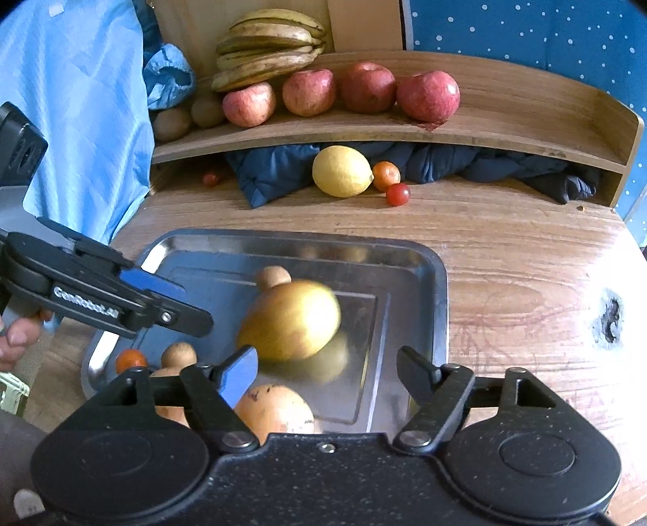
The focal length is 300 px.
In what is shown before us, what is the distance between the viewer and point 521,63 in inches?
10.17

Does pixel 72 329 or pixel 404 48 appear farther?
pixel 404 48

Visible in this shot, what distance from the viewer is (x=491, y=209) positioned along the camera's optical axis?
28.5cm

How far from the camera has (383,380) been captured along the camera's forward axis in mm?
194

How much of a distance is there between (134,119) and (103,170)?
7.8cm

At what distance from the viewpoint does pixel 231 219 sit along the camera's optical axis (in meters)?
0.330

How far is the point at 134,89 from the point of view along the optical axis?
289 mm

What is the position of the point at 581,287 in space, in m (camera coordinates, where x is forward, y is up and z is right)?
(0.208, -0.007, 0.235)

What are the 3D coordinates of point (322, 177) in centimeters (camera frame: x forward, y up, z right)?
(30.0, 10.4, -0.5)

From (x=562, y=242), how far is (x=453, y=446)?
300 mm

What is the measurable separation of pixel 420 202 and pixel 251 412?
0.845 ft

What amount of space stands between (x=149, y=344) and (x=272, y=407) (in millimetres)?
153

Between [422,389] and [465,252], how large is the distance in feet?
0.623

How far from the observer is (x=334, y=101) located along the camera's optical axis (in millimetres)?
339

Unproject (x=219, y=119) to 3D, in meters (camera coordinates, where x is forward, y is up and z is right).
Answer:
(0.352, 0.216, -0.147)

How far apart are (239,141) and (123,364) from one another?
268 mm

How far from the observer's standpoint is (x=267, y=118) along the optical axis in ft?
1.127

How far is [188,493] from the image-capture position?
0.038 meters

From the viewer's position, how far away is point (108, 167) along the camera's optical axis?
301 millimetres

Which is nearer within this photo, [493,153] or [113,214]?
[493,153]
